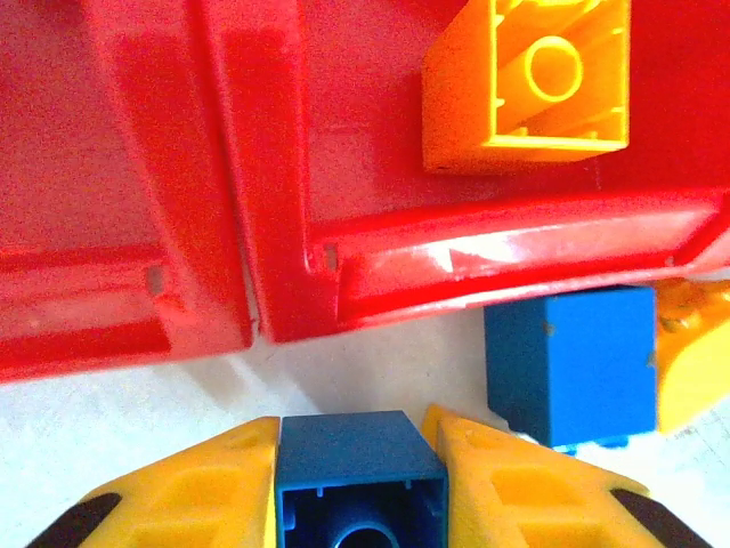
Give me the range from the camera to the spot at pixel (72, 48). -> I'd estimate 4.3 inches.
Camera distance of the spot at pixel (720, 169)? -> Roughly 4.1 inches from the viewpoint.
Out of the spot at pixel (403, 472) and the spot at pixel (567, 299), which one is the farther away? -> The spot at pixel (567, 299) is deeper.
How much distance separates the camera from the spot at pixel (244, 305)? -> 3.2 inches from the camera.
The spot at pixel (165, 324): less than 5 inches from camera? Return a boolean. -> True
For this image, determine the depth of the spot at pixel (489, 421). -> It's about 5.5 inches away.
